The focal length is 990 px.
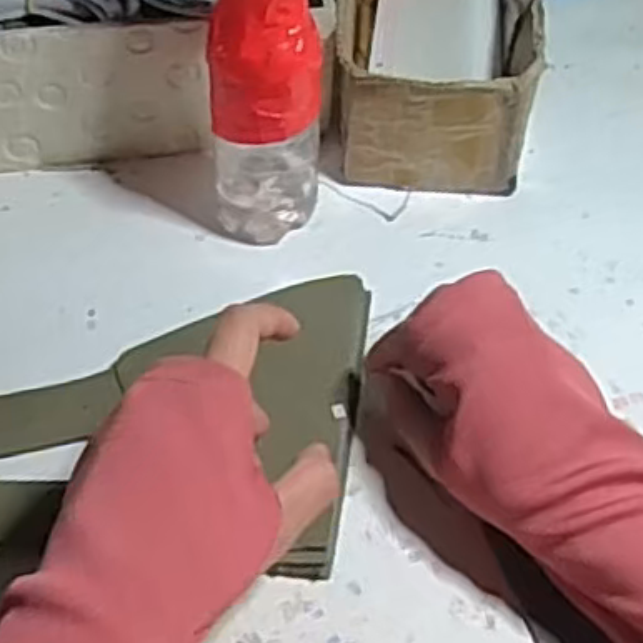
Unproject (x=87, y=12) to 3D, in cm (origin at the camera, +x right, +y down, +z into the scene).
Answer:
(-12.4, -16.4, 51.1)

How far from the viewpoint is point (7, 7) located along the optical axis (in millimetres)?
496

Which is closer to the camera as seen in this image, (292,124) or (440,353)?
(440,353)

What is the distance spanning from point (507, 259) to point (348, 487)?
0.17 m

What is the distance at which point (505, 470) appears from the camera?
1.283ft

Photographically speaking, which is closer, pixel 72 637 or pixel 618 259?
pixel 72 637

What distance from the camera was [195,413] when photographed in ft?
1.16

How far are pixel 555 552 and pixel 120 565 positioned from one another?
167 mm

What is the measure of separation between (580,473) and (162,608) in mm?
165

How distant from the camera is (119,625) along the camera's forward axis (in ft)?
1.02

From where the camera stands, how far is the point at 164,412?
0.35 m

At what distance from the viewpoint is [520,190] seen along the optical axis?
0.57m

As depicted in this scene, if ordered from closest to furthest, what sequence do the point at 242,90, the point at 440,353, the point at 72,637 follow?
the point at 72,637 → the point at 440,353 → the point at 242,90

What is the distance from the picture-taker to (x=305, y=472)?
14.69 inches

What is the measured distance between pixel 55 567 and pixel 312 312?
212 millimetres

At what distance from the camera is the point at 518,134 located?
537 millimetres

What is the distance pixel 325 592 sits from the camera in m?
0.42

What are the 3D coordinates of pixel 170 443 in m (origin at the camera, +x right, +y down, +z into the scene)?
(-0.051, 0.041, 0.344)

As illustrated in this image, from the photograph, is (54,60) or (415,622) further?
(54,60)

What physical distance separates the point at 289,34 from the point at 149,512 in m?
0.23

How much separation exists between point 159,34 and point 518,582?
32.5 cm

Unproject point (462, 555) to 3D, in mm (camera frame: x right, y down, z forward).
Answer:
(59, 97, 431)

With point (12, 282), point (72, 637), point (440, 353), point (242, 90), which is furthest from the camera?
point (12, 282)
